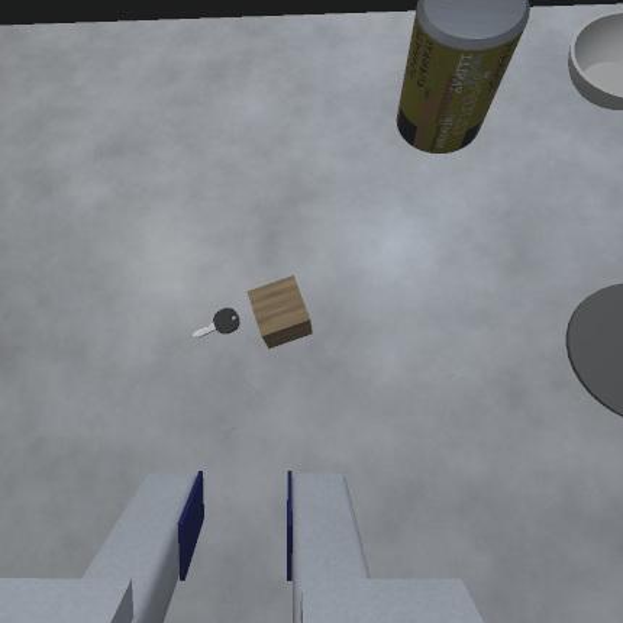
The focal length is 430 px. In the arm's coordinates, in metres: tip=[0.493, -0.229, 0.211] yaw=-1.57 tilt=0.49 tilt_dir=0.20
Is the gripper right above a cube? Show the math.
Cube: at (280, 312)
Spot straight below the gripper: (304, 469)
Offset right in the image ≈ -0.014 m
Offset up in the image ≈ 0.107 m
Image right, in the arm's axes = (cos(yaw), sin(yaw)) = (cos(-1.57), sin(-1.57)) = (0.001, -1.000)
Image up, in the arm's axes = (-sin(yaw), cos(yaw)) = (1.000, 0.001)
Move = offset right * image right + offset up * image up = -0.014 * (0.001, -1.000) + 0.107 * (1.000, 0.001) = (0.107, 0.014) m
Target = tip + move = (0.493, -0.229) + (0.107, 0.014) = (0.600, -0.215) m
Distance to move = sqrt(0.107^2 + 0.014^2) = 0.108 m
Lined up (within 0.02 m)? 0.108 >= 0.02, so no
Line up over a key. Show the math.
Key: at (220, 323)
Spot straight below the gripper: (304, 469)
Offset right in the image ≈ -0.067 m
Offset up in the image ≈ 0.110 m
Image right, in the arm's axes = (cos(yaw), sin(yaw)) = (cos(-1.57), sin(-1.57)) = (0.001, -1.000)
Image up, in the arm's axes = (-sin(yaw), cos(yaw)) = (1.000, 0.001)
Move = offset right * image right + offset up * image up = -0.067 * (0.001, -1.000) + 0.110 * (1.000, 0.001) = (0.110, 0.067) m
Target = tip + move = (0.493, -0.229) + (0.110, 0.067) = (0.603, -0.162) m
Distance to move = sqrt(0.110^2 + 0.067^2) = 0.129 m
Lined up before the move (within 0.02 m)? 0.129 >= 0.02, so no
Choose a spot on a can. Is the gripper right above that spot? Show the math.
Can: at (458, 57)
Spot straight below the gripper: (304, 469)
Offset right in the image ≈ 0.112 m
Offset up in the image ≈ 0.263 m
Image right, in the arm's axes = (cos(yaw), sin(yaw)) = (cos(-1.57), sin(-1.57)) = (0.001, -1.000)
Image up, in the arm's axes = (-sin(yaw), cos(yaw)) = (1.000, 0.001)
Move = offset right * image right + offset up * image up = 0.112 * (0.001, -1.000) + 0.263 * (1.000, 0.001) = (0.263, -0.112) m
Target = tip + move = (0.493, -0.229) + (0.263, -0.112) = (0.756, -0.341) m
Distance to move = sqrt(0.263^2 + (-0.112)^2) = 0.286 m
Lined up (within 0.02 m)? 0.286 >= 0.02, so no
